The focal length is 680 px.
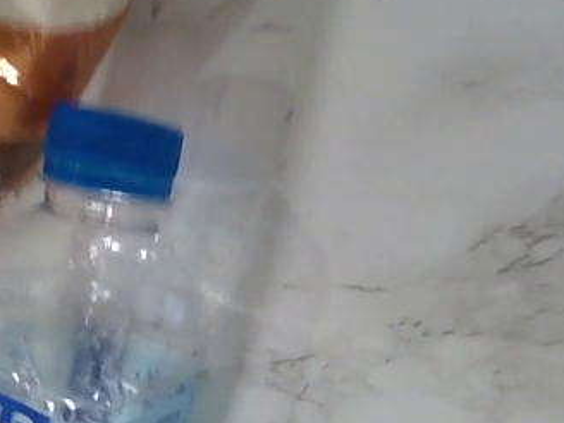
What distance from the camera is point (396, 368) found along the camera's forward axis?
0.550 ft

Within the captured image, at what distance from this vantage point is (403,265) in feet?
0.55

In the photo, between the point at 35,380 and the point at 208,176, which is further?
the point at 208,176

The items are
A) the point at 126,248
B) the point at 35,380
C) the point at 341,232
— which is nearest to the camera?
the point at 35,380

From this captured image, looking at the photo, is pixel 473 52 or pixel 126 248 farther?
pixel 126 248

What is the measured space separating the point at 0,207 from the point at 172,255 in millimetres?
48

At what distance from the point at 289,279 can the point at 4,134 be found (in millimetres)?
79

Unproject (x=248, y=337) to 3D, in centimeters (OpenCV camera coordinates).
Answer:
(-0.9, 3.4, 18.1)

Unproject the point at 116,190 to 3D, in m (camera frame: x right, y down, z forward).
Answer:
(-0.038, -0.005, 0.150)

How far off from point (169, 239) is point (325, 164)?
4.9 centimetres

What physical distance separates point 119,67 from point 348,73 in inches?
2.64

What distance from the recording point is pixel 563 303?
0.15 metres

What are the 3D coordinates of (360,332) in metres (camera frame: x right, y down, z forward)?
(0.019, 0.030, 0.171)

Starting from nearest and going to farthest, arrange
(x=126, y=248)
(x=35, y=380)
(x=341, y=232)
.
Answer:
(x=35, y=380), (x=341, y=232), (x=126, y=248)

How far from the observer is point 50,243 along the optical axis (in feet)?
0.66

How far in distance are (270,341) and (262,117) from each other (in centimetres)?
5.9

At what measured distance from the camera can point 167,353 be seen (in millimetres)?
188

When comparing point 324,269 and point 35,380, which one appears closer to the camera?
point 35,380

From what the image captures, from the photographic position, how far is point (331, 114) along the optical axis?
0.17 metres

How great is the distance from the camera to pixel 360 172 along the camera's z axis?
0.558ft

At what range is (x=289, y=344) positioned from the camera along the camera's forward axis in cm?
17.7

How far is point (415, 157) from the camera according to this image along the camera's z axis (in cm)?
16.5

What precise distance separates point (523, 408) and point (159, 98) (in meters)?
0.12
